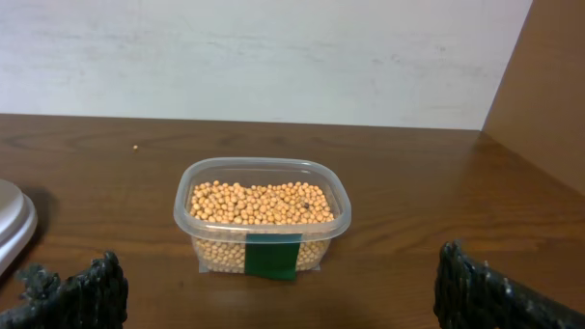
sideways offset the white scale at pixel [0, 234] vs gripper
[cm] Roughly is fine. -> left: 24 centimeters
how far ahead along the gripper direction is the white scale
[cm] Roughly is fine. -> about 15 centimeters
What depth does the camera see the green label at? [cm] Roughly is fine. -> about 27 centimeters
